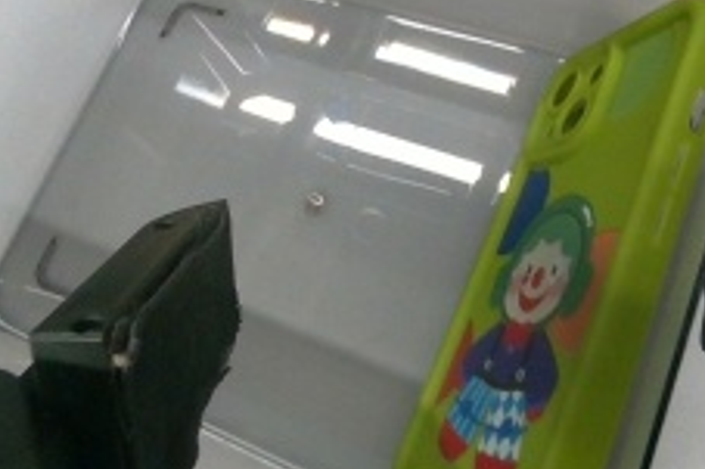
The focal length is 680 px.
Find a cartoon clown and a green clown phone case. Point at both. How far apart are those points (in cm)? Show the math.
Cartoon clown: pixel (510, 374), depth ≈ 17.0 cm
Green clown phone case: pixel (507, 448), depth ≈ 15.6 cm
Gap in the image plane ≈ 1.4 cm
Depth gap = 17.0 - 15.6 = 1.4 cm
Distance = √(gap in the image plane² + depth gap²) = √(1.4² + 1.4²) = 2.0 cm
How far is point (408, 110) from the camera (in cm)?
24.7
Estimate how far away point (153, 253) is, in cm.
8.1
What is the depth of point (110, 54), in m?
0.279
